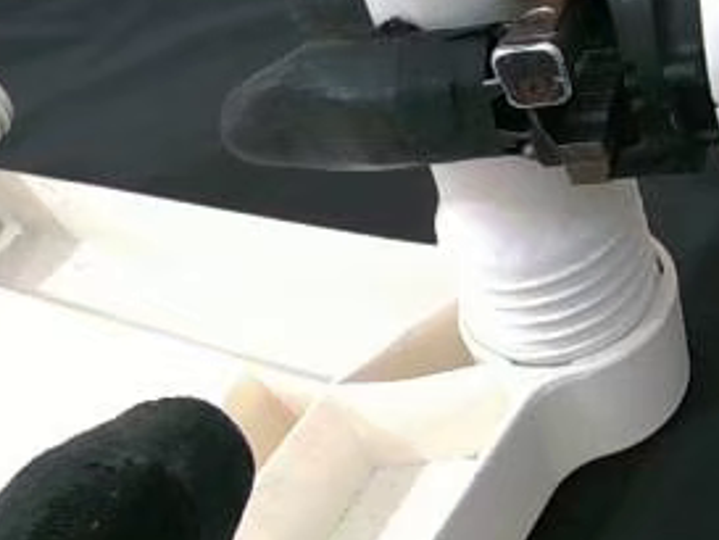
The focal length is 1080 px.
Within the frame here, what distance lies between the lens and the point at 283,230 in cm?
36.1

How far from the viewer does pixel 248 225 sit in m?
0.373

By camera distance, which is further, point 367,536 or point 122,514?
point 367,536

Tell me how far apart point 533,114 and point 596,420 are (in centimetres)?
11.8

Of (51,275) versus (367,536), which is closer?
(367,536)

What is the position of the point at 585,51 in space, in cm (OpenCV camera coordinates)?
(4.4, -4.2, 20.5)

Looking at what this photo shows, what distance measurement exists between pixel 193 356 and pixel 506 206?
0.131 metres

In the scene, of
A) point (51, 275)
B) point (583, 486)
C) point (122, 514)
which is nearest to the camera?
point (122, 514)

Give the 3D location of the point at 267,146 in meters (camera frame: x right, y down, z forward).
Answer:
(-0.020, -0.028, 0.247)

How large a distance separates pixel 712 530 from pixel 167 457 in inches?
9.05

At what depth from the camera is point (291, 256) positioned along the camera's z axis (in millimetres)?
375

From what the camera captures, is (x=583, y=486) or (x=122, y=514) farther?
(x=583, y=486)

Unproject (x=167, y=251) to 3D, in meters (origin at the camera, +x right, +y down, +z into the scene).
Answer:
(-0.073, -0.007, 0.428)

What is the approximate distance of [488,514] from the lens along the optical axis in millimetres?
282

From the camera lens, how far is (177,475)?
9.1 cm

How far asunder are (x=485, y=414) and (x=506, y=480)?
0.083 feet

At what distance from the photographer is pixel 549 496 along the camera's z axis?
11.96 inches

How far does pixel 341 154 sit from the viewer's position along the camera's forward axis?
23.4cm

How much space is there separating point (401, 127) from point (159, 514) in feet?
0.475

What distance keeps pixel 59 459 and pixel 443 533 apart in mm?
194

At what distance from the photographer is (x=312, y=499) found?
314 millimetres

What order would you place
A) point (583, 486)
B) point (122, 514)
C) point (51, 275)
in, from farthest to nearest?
1. point (51, 275)
2. point (583, 486)
3. point (122, 514)

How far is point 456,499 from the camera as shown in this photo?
0.892ft
